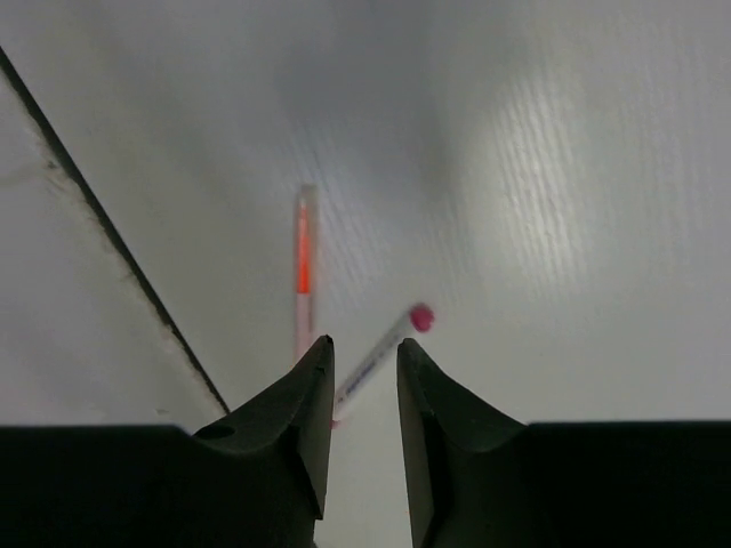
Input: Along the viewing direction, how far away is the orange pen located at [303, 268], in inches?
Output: 9.1 inches
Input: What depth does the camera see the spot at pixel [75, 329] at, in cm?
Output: 27.6 centimeters
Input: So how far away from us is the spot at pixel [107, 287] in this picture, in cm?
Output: 25.4 centimeters
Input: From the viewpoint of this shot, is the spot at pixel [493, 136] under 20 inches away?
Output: yes
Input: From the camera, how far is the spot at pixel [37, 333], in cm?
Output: 28.5 centimeters
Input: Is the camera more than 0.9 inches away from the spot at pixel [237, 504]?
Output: yes
